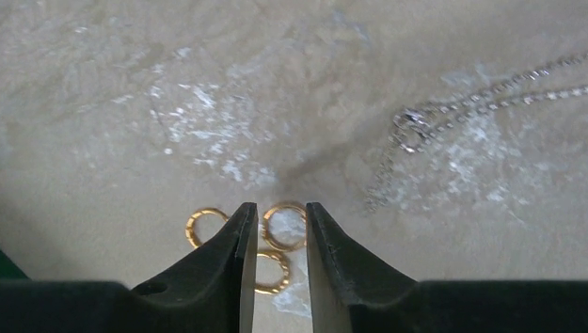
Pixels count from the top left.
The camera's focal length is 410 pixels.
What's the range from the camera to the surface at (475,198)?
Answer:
16.2 centimetres
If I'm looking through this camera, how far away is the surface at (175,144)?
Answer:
16.7 centimetres
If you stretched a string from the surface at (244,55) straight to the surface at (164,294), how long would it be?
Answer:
10.8 centimetres
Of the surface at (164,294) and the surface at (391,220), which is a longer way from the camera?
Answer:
the surface at (391,220)
